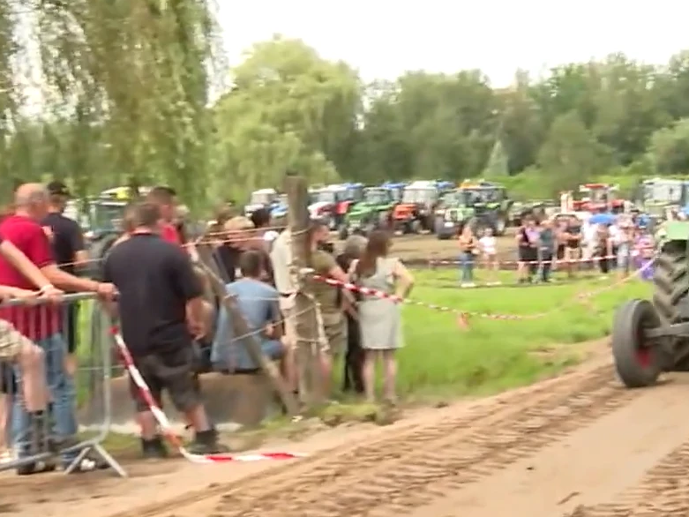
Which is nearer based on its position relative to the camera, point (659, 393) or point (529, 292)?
point (659, 393)

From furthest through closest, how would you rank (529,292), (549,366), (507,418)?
(529,292) > (549,366) > (507,418)

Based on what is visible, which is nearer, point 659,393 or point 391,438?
point 391,438

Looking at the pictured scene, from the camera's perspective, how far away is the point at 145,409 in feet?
30.3

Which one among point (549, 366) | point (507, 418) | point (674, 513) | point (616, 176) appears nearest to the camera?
point (674, 513)

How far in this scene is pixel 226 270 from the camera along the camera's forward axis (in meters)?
13.4

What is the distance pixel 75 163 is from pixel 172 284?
3360 mm

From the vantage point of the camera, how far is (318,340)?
11313mm

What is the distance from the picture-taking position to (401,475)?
8.00 metres

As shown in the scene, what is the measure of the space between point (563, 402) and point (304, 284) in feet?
7.69

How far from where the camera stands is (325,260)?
11294 millimetres

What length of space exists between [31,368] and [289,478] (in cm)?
159

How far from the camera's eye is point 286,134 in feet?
199

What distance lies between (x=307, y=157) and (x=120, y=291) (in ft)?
173

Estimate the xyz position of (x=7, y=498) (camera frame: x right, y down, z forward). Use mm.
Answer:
(-1850, 1336, 7819)

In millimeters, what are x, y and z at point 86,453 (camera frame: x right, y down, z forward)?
(-1592, 1224, 8741)

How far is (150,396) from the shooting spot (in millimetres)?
8982

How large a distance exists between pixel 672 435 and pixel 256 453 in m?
2.92

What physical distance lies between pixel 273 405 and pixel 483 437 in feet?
7.84

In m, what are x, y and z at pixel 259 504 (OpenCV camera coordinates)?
(-0.44, 1.30, 7.27)

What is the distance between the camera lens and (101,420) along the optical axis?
8.73 m

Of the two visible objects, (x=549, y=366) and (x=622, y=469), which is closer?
(x=622, y=469)

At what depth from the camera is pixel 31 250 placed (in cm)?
902
